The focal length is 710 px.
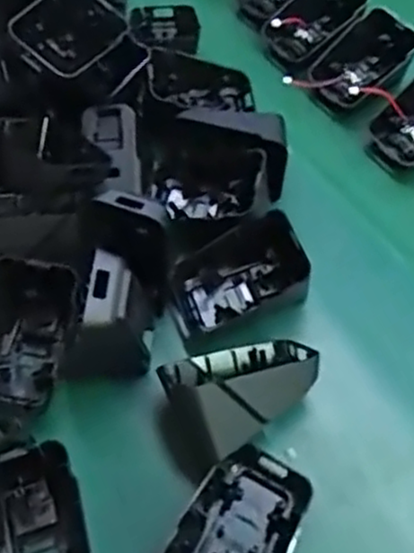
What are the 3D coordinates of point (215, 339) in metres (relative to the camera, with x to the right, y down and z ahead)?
(0.004, 0.030, 0.356)

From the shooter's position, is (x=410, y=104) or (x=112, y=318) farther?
(x=410, y=104)

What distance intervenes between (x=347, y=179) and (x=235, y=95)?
0.088 m

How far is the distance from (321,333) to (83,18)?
0.701 feet

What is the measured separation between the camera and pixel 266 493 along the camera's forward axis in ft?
1.099

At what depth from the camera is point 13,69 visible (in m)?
0.362

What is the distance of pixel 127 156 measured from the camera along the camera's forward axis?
1.291 feet

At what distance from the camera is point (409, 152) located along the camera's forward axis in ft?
1.388

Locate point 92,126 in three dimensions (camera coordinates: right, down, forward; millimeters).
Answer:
(-64, -84, 393)

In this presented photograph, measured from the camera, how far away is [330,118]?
1.461 feet

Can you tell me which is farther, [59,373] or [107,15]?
[107,15]

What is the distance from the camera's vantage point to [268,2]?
0.487m

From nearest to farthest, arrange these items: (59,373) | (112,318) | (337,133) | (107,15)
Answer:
(112,318)
(59,373)
(107,15)
(337,133)

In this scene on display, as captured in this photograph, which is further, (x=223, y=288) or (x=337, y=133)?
(x=337, y=133)

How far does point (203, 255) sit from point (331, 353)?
0.268 feet

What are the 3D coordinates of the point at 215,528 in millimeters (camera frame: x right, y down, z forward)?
(4, 107, 328)

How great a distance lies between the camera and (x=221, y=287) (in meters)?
0.381

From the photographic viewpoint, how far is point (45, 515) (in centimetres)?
32.7

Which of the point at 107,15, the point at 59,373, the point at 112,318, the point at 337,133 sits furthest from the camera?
the point at 337,133

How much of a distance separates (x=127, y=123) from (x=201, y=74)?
68 millimetres

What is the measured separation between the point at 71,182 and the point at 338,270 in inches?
5.88

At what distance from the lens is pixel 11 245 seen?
0.349 meters

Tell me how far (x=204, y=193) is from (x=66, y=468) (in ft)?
0.550
